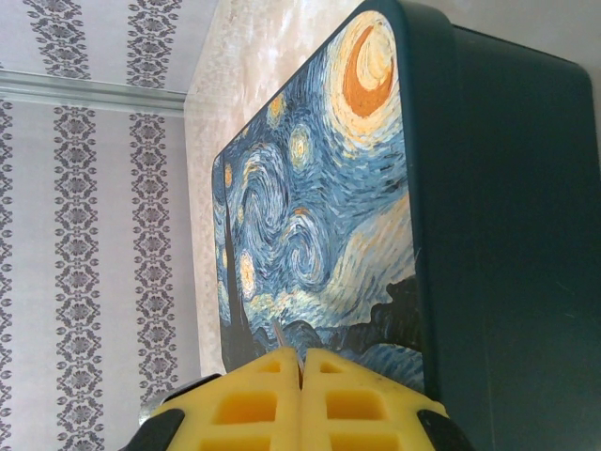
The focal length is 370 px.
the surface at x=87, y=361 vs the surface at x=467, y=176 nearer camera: the surface at x=467, y=176
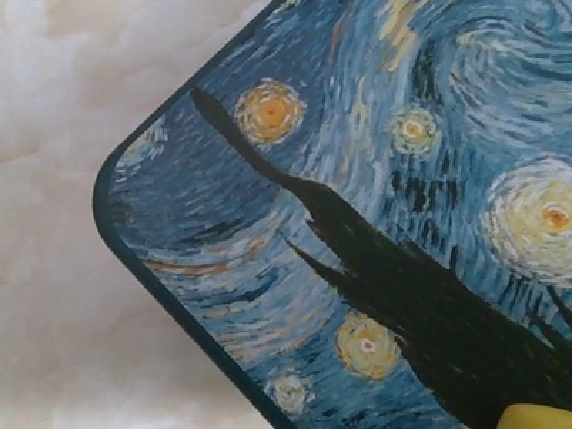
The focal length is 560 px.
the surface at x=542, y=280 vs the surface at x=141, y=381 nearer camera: the surface at x=542, y=280
